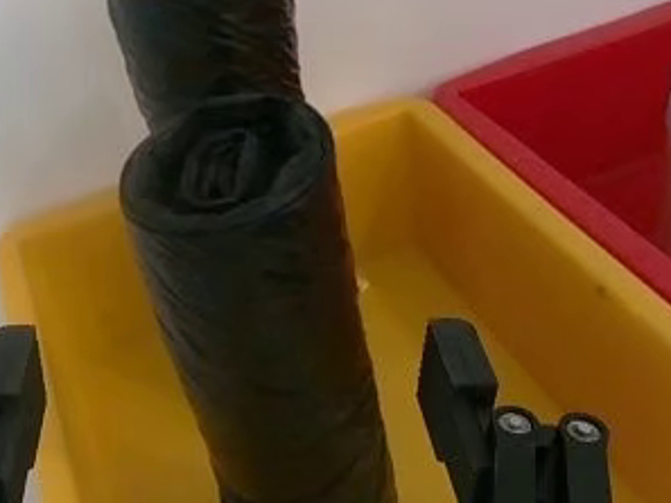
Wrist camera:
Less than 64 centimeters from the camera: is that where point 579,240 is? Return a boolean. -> true
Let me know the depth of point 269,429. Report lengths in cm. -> Point 269,429 sits about 19.3 centimeters away.
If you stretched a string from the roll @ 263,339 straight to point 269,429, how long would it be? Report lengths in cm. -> About 2.7 centimeters, straight-line.
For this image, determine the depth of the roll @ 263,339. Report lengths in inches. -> Around 6.9 inches.
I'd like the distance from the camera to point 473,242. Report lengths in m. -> It's roughly 0.351 meters from the lens.
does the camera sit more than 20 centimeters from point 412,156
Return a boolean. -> true
